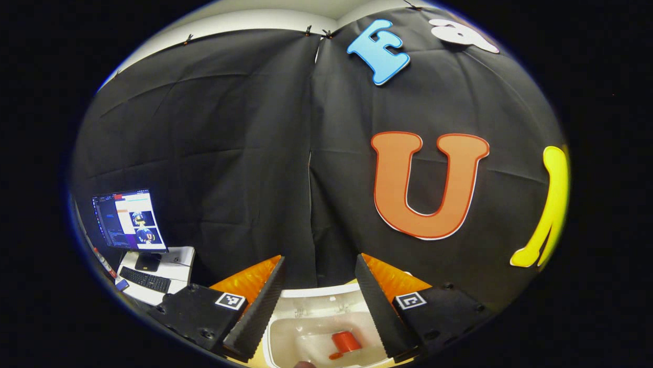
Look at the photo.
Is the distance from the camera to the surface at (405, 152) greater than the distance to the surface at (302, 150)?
no

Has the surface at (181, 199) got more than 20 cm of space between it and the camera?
yes

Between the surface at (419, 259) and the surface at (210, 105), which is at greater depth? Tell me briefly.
I'd go with the surface at (210, 105).

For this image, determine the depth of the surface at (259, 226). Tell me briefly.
Somewhere near 61.5 cm.

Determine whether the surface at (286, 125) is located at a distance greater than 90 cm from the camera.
no

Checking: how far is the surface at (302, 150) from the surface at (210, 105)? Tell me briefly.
Around 42.0 cm.

